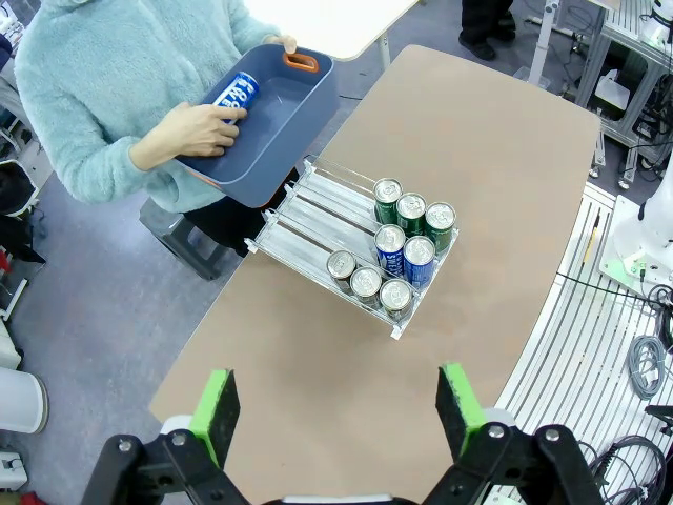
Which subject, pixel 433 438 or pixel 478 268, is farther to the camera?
pixel 478 268

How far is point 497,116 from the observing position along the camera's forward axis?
2.741ft

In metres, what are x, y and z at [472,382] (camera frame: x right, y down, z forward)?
(0.248, 0.233, 0.640)

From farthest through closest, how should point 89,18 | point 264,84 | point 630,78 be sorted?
point 630,78
point 264,84
point 89,18

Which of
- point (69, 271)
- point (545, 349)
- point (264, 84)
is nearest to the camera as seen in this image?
point (264, 84)

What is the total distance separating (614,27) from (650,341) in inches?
52.98

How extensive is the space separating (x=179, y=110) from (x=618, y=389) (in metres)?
1.08

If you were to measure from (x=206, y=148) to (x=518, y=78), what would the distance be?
2.04 m

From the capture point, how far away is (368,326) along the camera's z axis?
0.71m

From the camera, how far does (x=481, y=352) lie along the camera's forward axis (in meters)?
0.66

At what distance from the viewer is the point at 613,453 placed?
603 mm

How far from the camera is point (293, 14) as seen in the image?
1162 mm

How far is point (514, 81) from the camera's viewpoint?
87.0cm

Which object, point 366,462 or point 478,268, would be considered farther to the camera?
point 478,268

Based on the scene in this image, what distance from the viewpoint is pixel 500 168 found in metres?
0.78

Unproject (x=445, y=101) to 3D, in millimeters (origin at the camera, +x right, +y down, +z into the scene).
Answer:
(272, -390, 879)

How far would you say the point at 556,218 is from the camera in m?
0.72

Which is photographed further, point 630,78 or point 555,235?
point 630,78

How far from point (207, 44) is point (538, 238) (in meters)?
0.77

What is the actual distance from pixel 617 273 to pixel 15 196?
3033mm

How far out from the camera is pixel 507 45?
212.1 cm

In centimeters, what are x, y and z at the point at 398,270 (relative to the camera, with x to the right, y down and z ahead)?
(11.0, 2.8, 68.5)

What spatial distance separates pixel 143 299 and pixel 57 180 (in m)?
1.62
